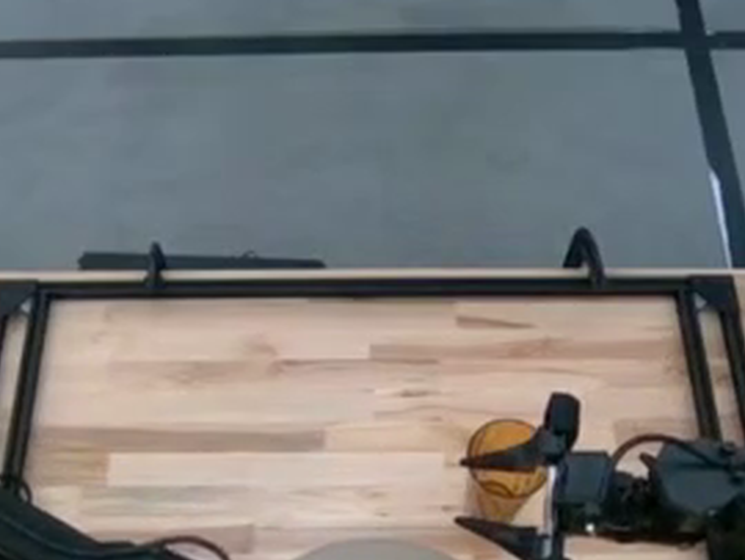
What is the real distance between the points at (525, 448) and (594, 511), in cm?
10.5
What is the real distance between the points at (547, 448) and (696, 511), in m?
0.140
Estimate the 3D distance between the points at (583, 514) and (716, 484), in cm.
10.1
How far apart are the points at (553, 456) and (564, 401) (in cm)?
5.0
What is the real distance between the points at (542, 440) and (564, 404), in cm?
3.7
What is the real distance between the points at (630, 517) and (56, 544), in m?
0.464
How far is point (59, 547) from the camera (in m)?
0.668
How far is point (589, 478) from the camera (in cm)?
69.8
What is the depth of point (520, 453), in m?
0.778
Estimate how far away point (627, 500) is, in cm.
74.3
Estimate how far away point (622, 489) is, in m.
0.747
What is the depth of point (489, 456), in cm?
78.5
